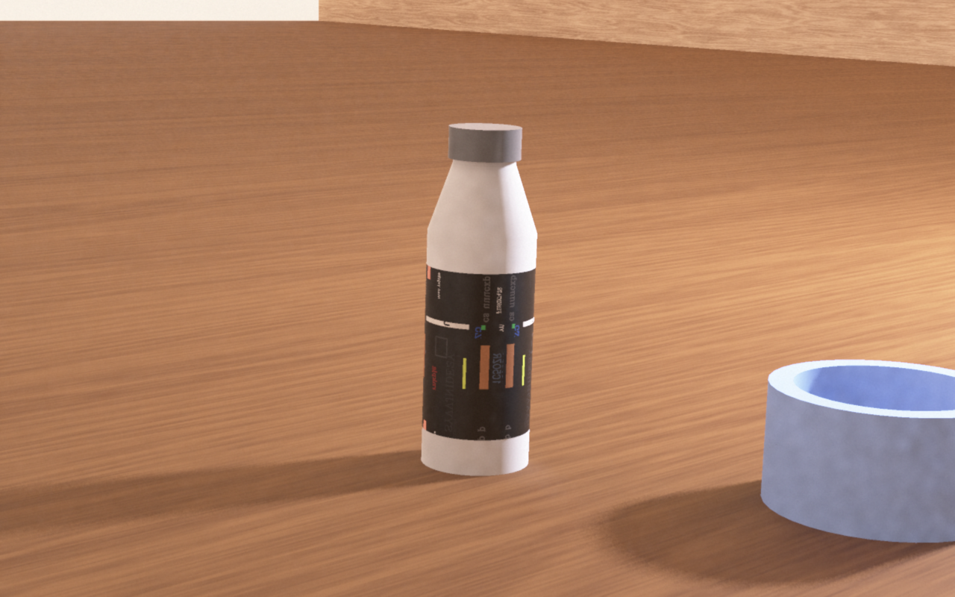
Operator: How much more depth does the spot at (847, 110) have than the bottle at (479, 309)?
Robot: 201.2 cm
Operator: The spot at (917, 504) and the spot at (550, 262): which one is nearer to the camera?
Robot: The spot at (917, 504)
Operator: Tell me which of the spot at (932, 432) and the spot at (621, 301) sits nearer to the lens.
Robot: The spot at (932, 432)
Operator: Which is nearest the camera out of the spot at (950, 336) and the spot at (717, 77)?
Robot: The spot at (950, 336)
